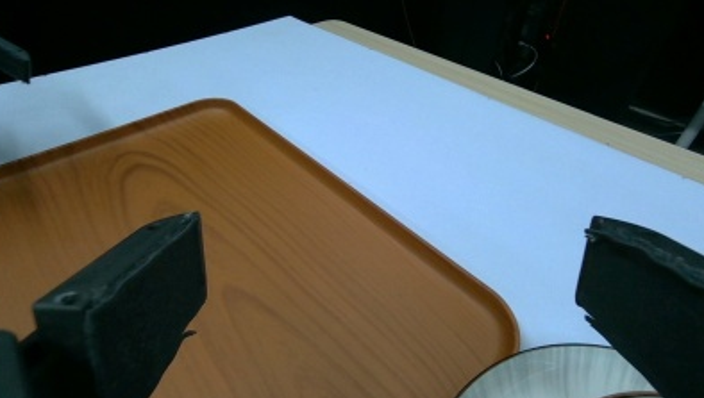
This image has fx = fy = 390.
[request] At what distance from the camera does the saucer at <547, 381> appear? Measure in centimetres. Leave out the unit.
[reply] 18.4
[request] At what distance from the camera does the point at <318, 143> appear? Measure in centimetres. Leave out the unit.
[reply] 37.4
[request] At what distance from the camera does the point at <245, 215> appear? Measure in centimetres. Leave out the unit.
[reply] 29.8
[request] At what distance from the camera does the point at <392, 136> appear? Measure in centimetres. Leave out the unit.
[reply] 38.3
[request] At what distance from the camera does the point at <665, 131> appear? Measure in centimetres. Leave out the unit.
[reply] 149.3
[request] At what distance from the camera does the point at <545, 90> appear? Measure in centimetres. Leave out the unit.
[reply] 157.3
